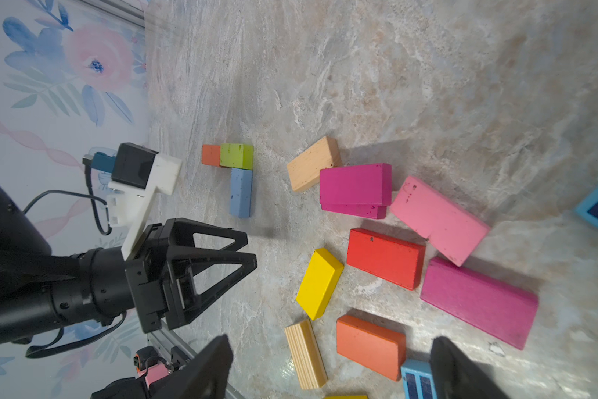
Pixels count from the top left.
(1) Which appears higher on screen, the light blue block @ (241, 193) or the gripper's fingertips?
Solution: the light blue block @ (241, 193)
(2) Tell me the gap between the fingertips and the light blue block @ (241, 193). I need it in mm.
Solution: approximately 269 millimetres
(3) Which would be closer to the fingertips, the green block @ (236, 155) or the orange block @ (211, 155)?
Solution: the green block
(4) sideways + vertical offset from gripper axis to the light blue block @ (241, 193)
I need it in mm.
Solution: 125 millimetres to the left, 39 millimetres down
